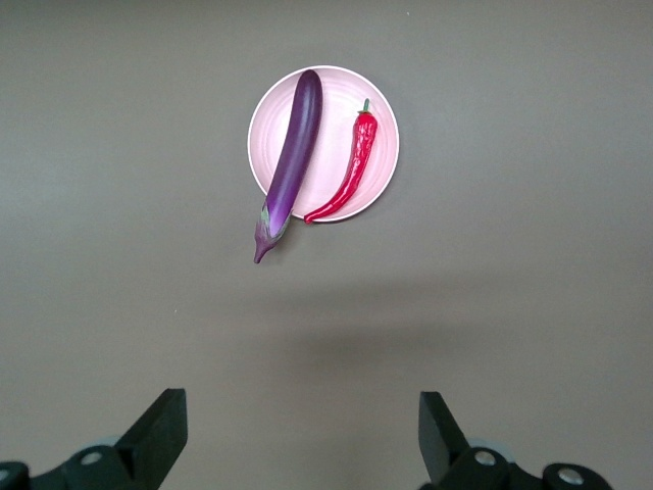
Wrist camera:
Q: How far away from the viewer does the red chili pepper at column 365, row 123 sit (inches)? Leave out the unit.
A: 19.6
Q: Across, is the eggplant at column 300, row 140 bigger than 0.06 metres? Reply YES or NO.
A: NO
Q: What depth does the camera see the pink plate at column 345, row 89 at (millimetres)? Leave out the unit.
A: 518
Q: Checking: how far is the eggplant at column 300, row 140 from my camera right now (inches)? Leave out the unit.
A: 19.4
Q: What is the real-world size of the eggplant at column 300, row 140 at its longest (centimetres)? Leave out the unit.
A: 23.4
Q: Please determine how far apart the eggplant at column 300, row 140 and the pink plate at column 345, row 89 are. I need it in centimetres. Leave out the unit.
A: 9.7
